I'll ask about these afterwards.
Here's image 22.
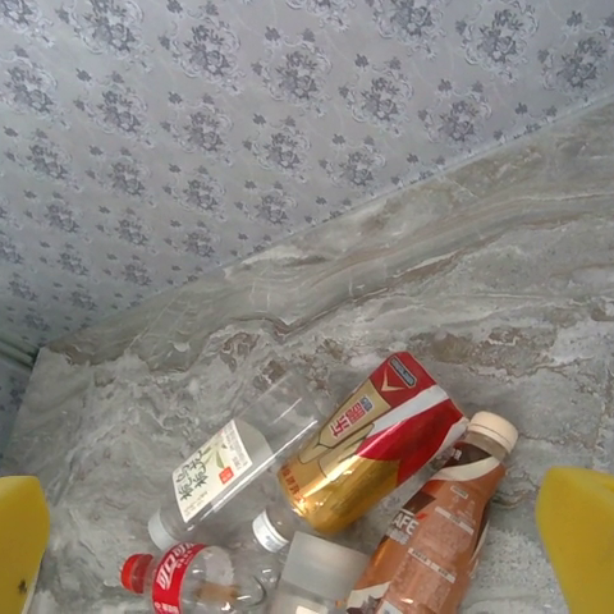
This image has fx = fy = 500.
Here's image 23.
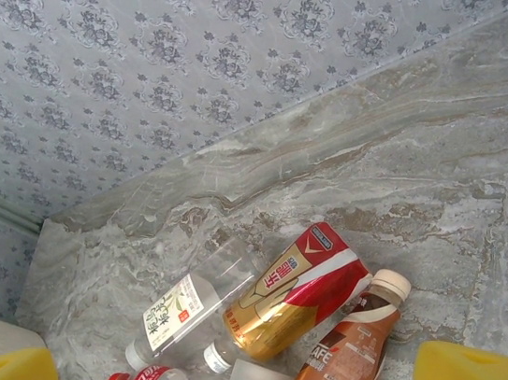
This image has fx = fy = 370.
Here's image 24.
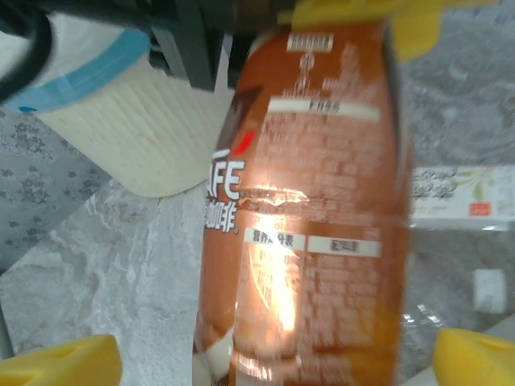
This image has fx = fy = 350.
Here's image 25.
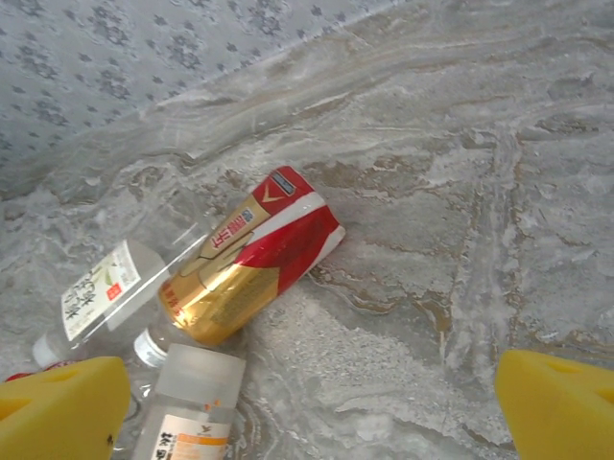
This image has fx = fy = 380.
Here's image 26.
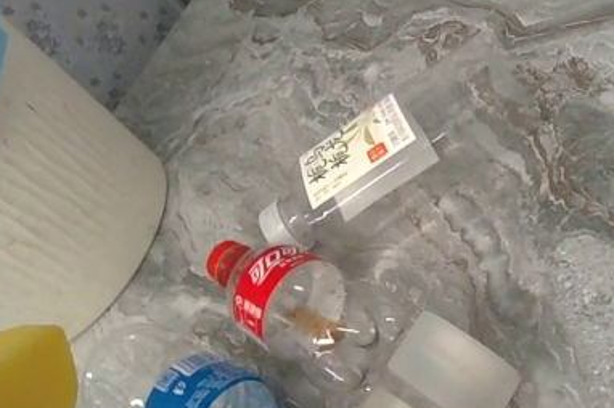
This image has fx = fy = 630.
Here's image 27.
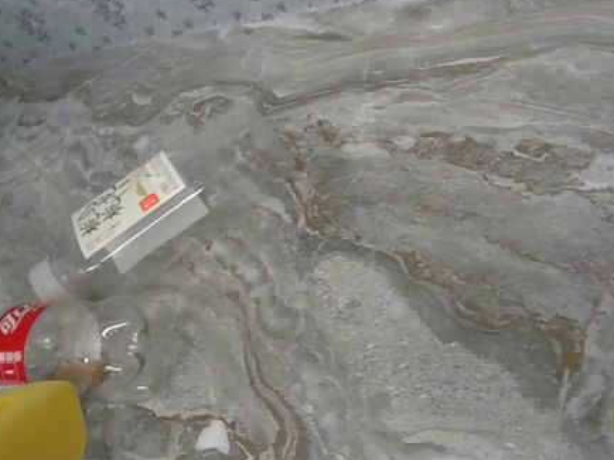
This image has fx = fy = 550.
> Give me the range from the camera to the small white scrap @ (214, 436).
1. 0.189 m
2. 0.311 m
2
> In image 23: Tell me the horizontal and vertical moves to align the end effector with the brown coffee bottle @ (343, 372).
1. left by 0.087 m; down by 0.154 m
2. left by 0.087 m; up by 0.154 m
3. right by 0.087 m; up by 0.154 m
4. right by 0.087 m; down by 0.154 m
4
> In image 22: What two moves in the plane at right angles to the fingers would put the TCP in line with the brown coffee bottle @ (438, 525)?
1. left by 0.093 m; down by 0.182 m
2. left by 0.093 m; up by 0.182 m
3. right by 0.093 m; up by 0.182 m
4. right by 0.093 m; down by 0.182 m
4
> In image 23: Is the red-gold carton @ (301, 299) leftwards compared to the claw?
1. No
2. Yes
1
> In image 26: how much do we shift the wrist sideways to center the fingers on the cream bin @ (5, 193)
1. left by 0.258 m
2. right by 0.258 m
1
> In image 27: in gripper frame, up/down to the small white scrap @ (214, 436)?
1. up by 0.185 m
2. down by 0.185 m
2
